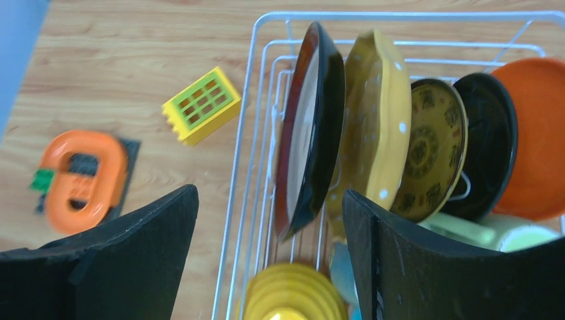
Operator: How much distance separates the camera from the point at (223, 141)? Measure in mm. A rough figure will do. Don't use digits.
Robot: Four hundred six millimetres
Operator: How much distance separates the camera from the point at (558, 185)? Measure in mm. A rough figure will do. Don't use digits.
Robot: Two hundred fifty-three millimetres
Operator: How much distance separates the camera from the point at (562, 189)? Measure in mm. A rough figure will do. Don't use digits.
Robot: Two hundred fifty millimetres
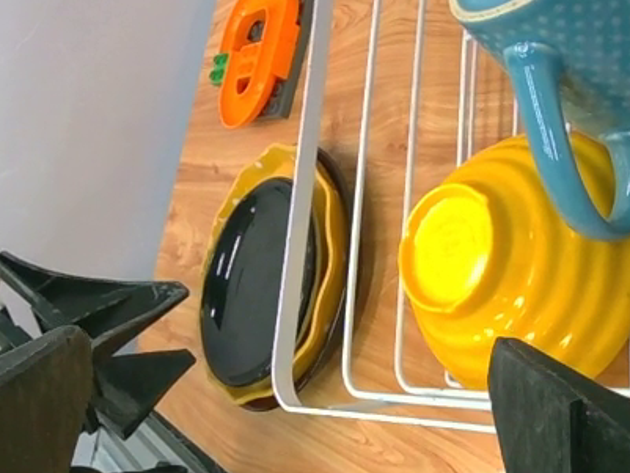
Operator: How much distance separates the camera from the point at (183, 247)? Measure in mm. A rough figure will do. Don't use digits.
Robot: Seven hundred thirty millimetres
Operator: How much distance separates the camera from the point at (18, 313)? Measure in mm. A rough figure will do. Don't use digits.
Robot: Four hundred sixty-nine millimetres
Operator: How much distance separates the camera from the point at (369, 274)? Measure in mm. A rough figure will do. Don't use digits.
Robot: Four hundred forty-eight millimetres
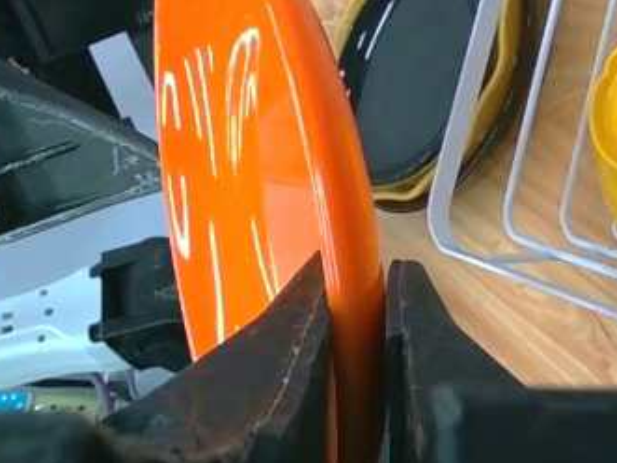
Operator: How much distance separates the camera from the point at (356, 195)? Measure in mm. A rough figure will do. Don't use digits.
Robot: One hundred fourteen millimetres
Operator: How much distance separates the camera from the point at (452, 148)? Measure in mm. A rough figure will do. Don't use digits.
Robot: Three hundred nineteen millimetres
Operator: How much distance separates the camera from the point at (25, 340)? Measure in mm. A rough figure will do. Don't use digits.
Robot: Five hundred sixty-one millimetres
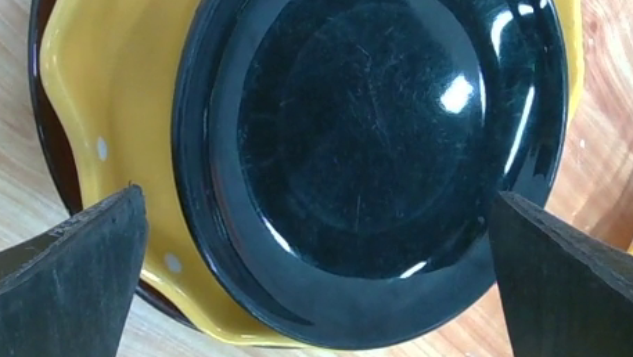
Operator: How much distance separates the camera from the point at (4, 292)? Measure in mm. A rough figure will do. Don't use digits.
Robot: Eighty-six millimetres
Operator: How much distance separates the camera from the point at (619, 33)? Measure in mm. A rough figure will do. Don't use digits.
Robot: Two hundred ninety-five millimetres
Operator: How much distance separates the camera from the point at (341, 72)? Measure in mm. A rough figure will do. Don't use digits.
Robot: One hundred eighty-five millimetres
